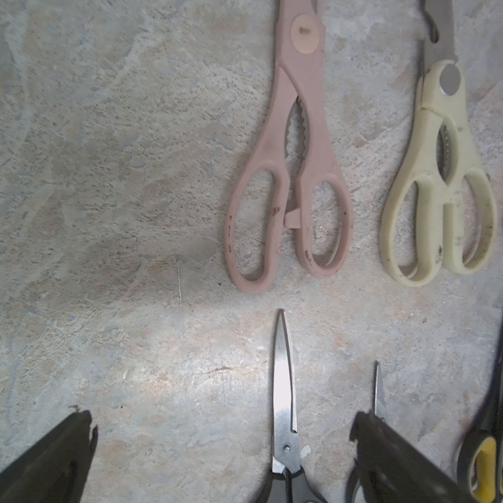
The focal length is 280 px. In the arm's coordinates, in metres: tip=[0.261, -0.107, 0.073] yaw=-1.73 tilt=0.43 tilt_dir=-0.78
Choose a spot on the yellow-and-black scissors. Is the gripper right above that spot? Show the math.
Yellow-and-black scissors: at (491, 465)
Going straight down, the gripper lands at: (196, 347)
Offset right in the image: about 0.224 m
Offset up in the image: about -0.109 m
Image right, in the arm's axes = (cos(yaw), sin(yaw)) = (cos(-1.73), sin(-1.73)) = (-0.159, -0.987)
Image up, in the arm's axes = (-sin(yaw), cos(yaw)) = (0.987, -0.159)
Move = offset right * image right + offset up * image up = 0.224 * (-0.159, -0.987) + (-0.109) * (0.987, -0.159) = (-0.143, -0.204) m
New position = tip + move = (0.261, -0.107) + (-0.143, -0.204) = (0.118, -0.311) m
Distance to move = sqrt((-0.143)^2 + (-0.204)^2) = 0.249 m
Lined up (within 0.02 m)? 0.249 >= 0.02, so no
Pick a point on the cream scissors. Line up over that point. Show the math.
Cream scissors: at (440, 105)
Going straight down, the gripper lands at: (196, 347)
Offset right in the image: about 0.138 m
Offset up in the image: about 0.123 m
Image right, in the arm's axes = (cos(yaw), sin(yaw)) = (cos(-1.73), sin(-1.73)) = (-0.159, -0.987)
Image up, in the arm's axes = (-sin(yaw), cos(yaw)) = (0.987, -0.159)
Move = offset right * image right + offset up * image up = 0.138 * (-0.159, -0.987) + 0.123 * (0.987, -0.159) = (0.099, -0.156) m
New position = tip + move = (0.261, -0.107) + (0.099, -0.156) = (0.360, -0.263) m
Distance to move = sqrt(0.099^2 + (-0.156)^2) = 0.185 m
Lined up before moving (within 0.02 m)? 0.185 >= 0.02, so no
